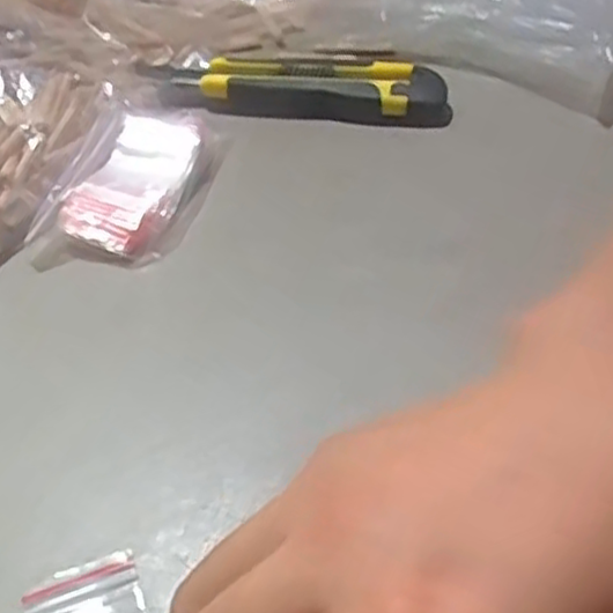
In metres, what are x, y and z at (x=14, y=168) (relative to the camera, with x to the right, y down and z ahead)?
(-0.149, -0.071, 0.407)

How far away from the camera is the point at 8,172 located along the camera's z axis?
0.405m

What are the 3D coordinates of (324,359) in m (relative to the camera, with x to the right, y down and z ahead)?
(0.008, 0.022, 0.341)

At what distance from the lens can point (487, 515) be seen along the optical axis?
15.5 cm

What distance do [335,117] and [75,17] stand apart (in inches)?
7.36

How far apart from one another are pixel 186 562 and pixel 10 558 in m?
0.067

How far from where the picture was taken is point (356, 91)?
45.7cm

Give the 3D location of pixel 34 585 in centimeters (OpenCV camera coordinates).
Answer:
(-9.5, 9.7, 27.2)

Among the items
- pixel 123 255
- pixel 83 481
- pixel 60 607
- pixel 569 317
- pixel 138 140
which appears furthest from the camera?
pixel 138 140

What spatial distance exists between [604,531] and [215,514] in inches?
6.41

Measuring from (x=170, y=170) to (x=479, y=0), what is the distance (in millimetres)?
228

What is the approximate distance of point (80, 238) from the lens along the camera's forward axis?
391mm

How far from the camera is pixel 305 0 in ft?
1.807

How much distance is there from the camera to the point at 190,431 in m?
0.318

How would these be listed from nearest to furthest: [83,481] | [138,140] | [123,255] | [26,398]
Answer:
[83,481] < [26,398] < [123,255] < [138,140]

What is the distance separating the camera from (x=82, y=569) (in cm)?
27.3

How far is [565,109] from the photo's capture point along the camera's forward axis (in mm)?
456

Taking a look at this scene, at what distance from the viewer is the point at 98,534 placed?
0.939 ft

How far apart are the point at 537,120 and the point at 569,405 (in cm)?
31.1

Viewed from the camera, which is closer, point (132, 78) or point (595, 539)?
point (595, 539)

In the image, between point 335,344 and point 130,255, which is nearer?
point 335,344

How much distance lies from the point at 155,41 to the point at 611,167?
0.292 m

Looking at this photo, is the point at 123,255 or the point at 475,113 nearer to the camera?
the point at 123,255
